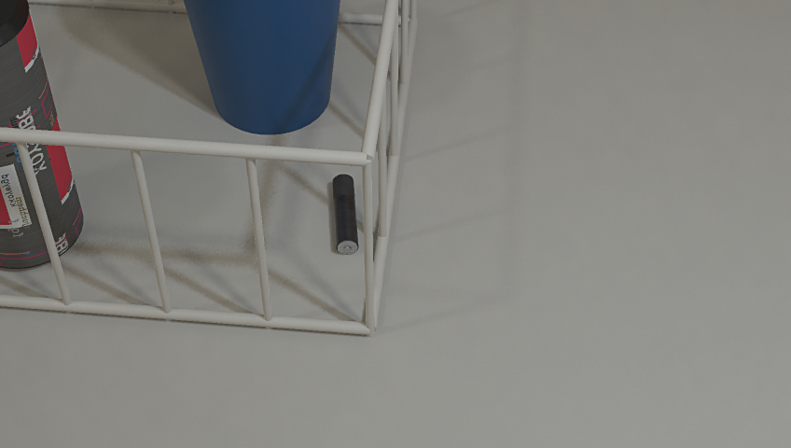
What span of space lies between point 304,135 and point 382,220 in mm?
88

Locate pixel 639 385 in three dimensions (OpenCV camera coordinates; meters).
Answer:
(0.105, 0.070, 0.556)

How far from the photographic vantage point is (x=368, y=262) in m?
0.536

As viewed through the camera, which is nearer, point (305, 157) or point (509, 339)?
point (305, 157)

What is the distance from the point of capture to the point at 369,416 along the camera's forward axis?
1.788 feet

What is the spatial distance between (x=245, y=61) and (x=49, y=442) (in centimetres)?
20.2

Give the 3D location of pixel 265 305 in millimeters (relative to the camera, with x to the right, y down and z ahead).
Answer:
(-57, 36, 564)

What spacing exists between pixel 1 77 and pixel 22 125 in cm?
2.9

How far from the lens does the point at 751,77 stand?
2.274 ft

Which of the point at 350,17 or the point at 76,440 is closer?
the point at 76,440

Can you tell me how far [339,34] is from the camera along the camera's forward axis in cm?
71.8

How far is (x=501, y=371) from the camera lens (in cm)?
56.1

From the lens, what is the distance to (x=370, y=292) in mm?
551

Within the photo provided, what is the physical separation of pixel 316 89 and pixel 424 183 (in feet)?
0.242

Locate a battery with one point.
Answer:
(345, 214)

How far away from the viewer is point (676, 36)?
0.716 meters

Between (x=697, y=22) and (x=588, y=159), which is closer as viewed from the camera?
(x=588, y=159)

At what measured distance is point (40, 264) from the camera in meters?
0.597
